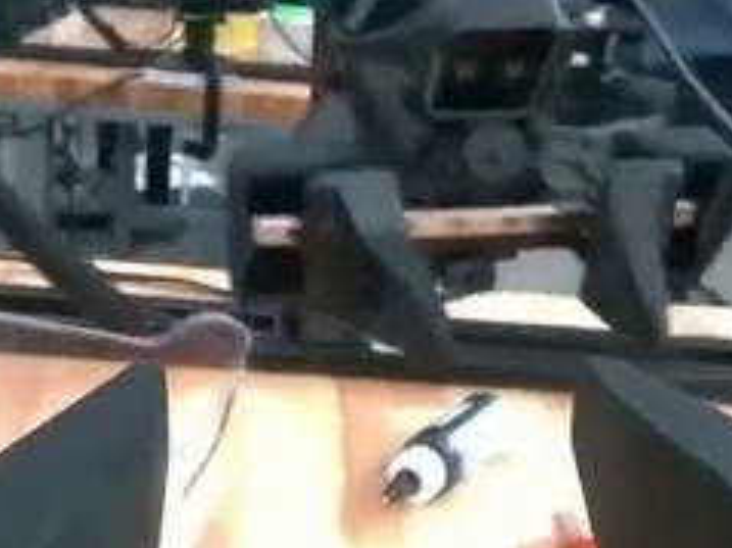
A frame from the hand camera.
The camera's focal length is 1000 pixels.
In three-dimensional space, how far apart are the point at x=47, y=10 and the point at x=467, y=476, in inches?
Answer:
66.8 in
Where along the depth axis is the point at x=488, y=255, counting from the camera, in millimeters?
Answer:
379 mm
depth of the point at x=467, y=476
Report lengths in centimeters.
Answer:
56.4 cm
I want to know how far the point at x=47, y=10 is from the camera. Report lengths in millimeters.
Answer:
1967 mm
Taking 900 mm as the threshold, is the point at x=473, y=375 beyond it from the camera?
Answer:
No
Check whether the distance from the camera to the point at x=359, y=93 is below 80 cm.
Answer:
Yes
